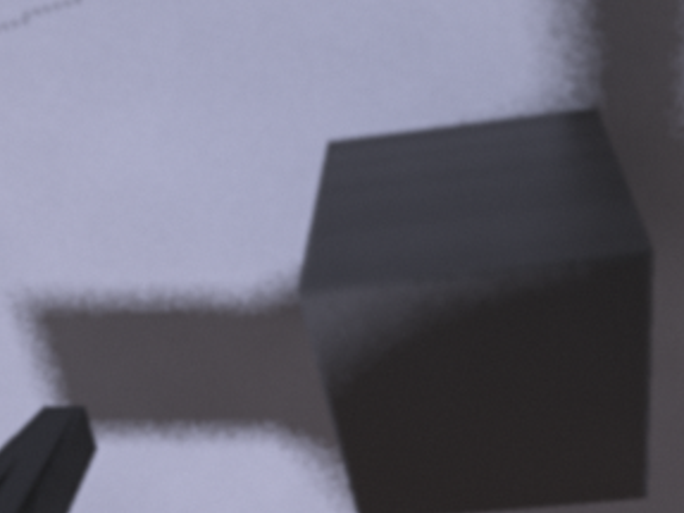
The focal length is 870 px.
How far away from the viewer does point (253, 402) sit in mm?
117

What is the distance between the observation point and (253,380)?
11.5 centimetres

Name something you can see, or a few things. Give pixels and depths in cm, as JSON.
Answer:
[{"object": "block", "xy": [482, 318], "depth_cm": 7.1}]

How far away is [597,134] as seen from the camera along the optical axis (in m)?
0.085

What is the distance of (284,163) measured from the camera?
9.8cm
